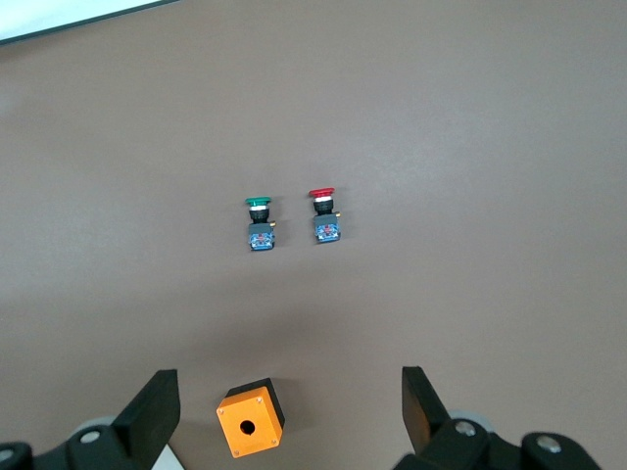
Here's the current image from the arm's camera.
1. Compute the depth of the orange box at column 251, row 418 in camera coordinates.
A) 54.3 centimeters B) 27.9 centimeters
A
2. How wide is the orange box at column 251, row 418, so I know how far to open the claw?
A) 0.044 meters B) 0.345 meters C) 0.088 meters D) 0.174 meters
C
